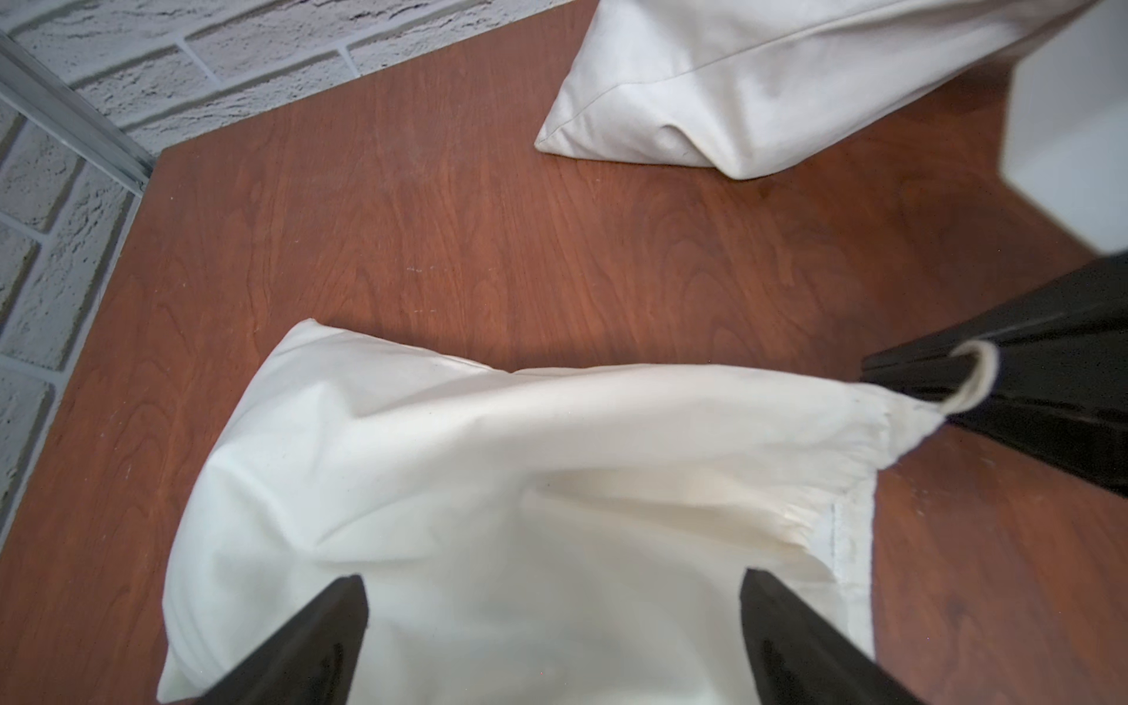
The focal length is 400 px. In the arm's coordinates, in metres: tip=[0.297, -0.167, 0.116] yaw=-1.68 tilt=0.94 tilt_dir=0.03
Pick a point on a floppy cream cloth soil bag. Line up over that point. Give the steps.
Floppy cream cloth soil bag: pixel (382, 456)
Going straight down, the gripper lands at: (598, 581)
Error right in the image ≈ -0.088 m
Error up in the image ≈ 0.046 m
Image right, in the arm's axes = (cos(yaw), sin(yaw)) = (cos(-1.68), sin(-1.68)) = (-0.109, -0.994)
Image up, in the arm's axes = (-sin(yaw), cos(yaw)) = (0.994, -0.109)
Move = error right × image right + error up × image up = -0.088 × (-0.109, -0.994) + 0.046 × (0.994, -0.109) = (0.055, 0.082) m
Target = tip + move = (0.297, -0.167) + (0.055, 0.082) = (0.352, -0.085) m
Length of the move = √(0.055² + 0.082²) = 0.099 m
Lined up already (within 0.02 m)? 0.099 ≥ 0.02, so no
